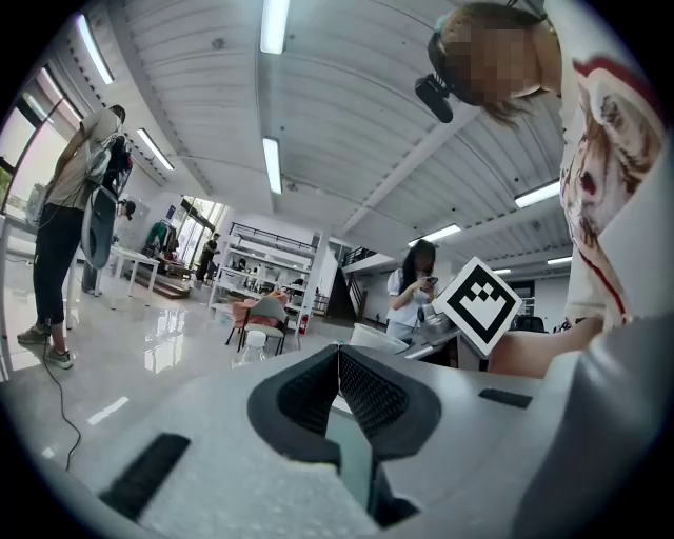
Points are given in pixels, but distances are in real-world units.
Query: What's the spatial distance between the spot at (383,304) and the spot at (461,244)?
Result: 2.85 m
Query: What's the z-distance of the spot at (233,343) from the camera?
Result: 1.88 m
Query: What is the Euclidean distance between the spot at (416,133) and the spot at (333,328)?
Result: 4.26 m
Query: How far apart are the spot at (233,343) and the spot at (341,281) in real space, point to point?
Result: 3.95 m
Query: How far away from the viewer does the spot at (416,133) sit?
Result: 1.37 m
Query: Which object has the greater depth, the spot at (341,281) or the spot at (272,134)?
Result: the spot at (341,281)
